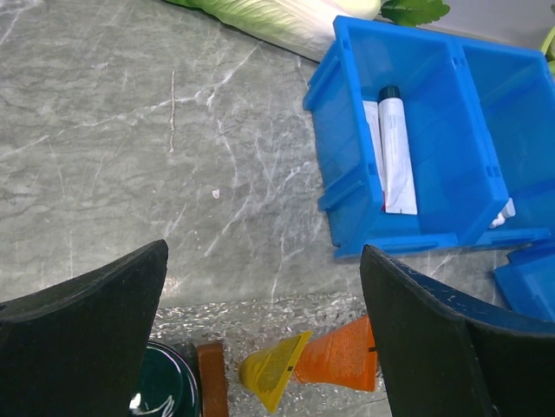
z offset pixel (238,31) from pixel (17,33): 8.6 cm.
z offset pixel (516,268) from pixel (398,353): 30.4 cm.
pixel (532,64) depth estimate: 43.5 cm.
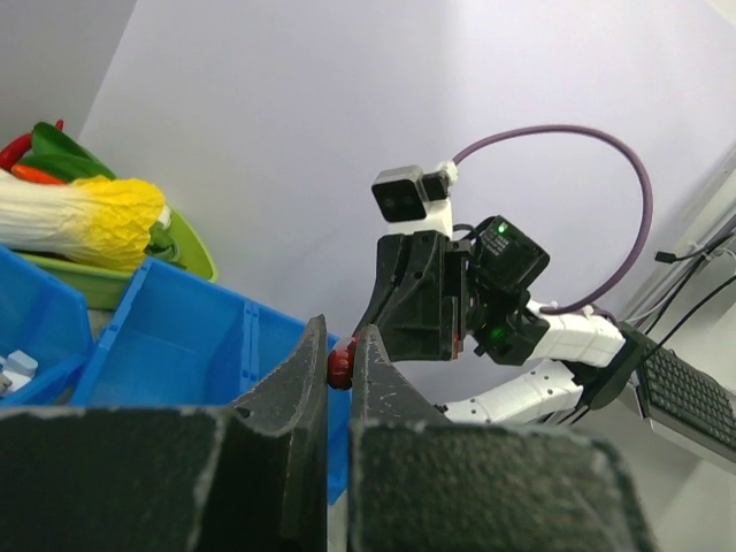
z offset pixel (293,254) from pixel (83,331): 38.8 cm.
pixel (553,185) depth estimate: 77.4 cm.
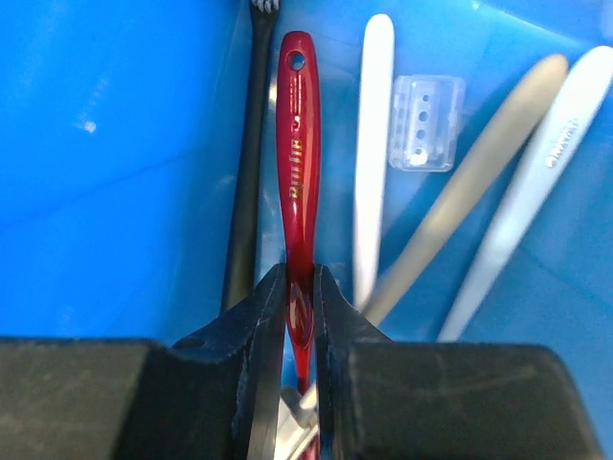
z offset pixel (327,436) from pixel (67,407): 3.9 cm.
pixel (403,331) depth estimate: 15.9 cm.
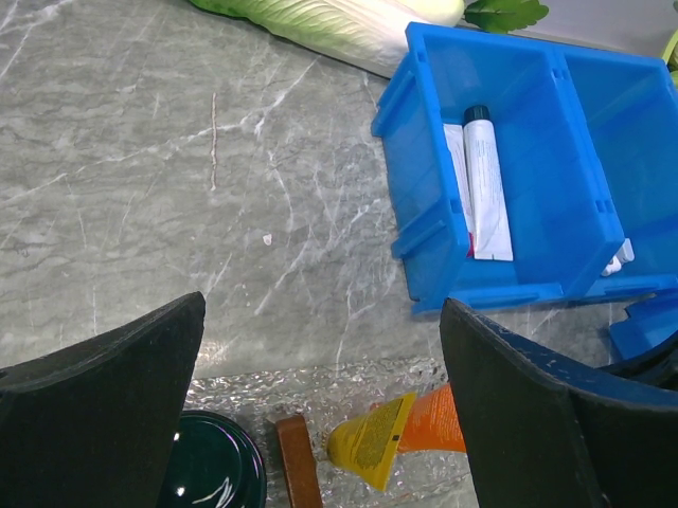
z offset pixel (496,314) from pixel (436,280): 8.7 cm.
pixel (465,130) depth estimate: 45.7 cm.
